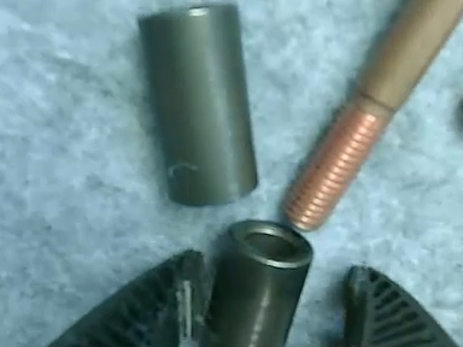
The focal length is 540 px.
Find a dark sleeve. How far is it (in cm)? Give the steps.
Location: (252, 311)
Edge pixels: (209, 300), (293, 318)
Apparent size = √((293 − 209)² + (318 − 300)²) = 86 px
True size ≈ 1.7 cm
Distance from the camera = focal length × true size / apparent size = 540 × 1.7 / 86 = 10.7 cm
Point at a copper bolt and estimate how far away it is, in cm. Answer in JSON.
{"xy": [422, 43], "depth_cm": 9.4}
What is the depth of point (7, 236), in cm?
11.8
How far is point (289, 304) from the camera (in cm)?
10.9
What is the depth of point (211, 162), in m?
0.096
